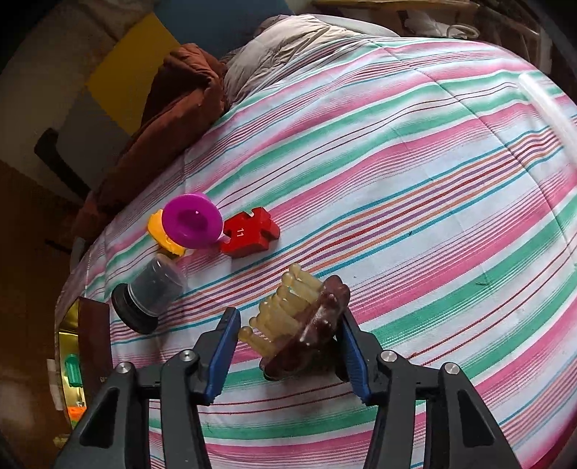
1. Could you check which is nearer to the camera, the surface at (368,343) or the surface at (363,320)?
The surface at (368,343)
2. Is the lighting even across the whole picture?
No, the middle and right are fairly bright while the left edge and lower left corner are quite dark.
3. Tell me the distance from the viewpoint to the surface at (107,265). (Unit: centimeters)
Approximately 28.9 centimeters
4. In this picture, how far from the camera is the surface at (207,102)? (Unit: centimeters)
Approximately 23.4 centimeters
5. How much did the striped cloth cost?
Can't tell from a photo
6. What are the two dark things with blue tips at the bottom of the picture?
The gripper's fingers
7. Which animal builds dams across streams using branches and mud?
A beaver
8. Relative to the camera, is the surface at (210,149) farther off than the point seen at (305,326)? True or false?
True
